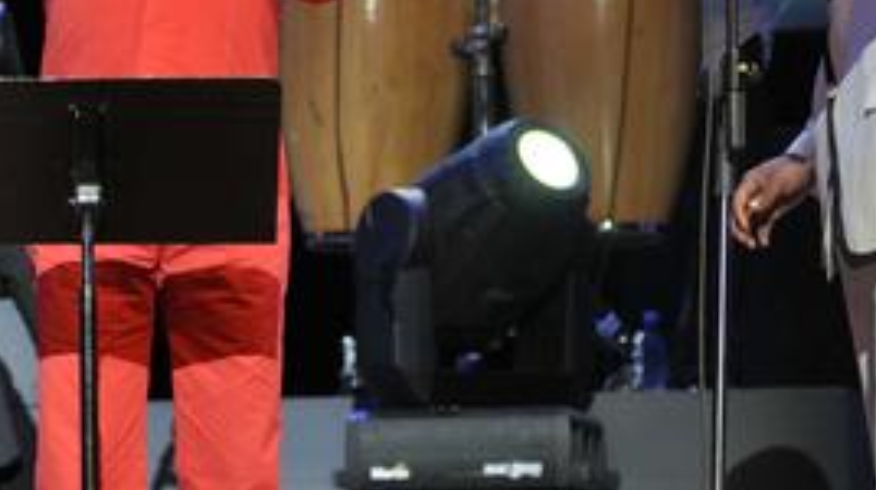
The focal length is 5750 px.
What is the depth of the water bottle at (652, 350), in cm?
1432.8
